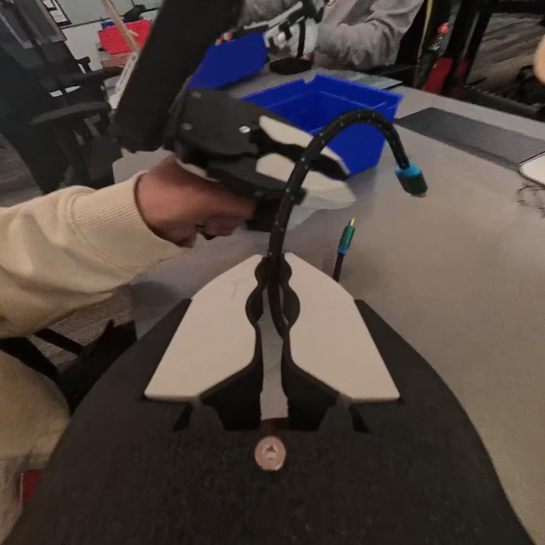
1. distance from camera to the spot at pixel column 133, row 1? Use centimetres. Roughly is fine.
348 centimetres
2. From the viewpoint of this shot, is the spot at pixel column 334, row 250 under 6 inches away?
no
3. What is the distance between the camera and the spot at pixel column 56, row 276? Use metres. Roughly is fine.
0.24 metres
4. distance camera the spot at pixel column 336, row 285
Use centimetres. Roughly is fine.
10 centimetres
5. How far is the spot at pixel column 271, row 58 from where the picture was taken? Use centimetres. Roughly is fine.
105 centimetres
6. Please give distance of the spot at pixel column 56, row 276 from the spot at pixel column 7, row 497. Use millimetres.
176 millimetres
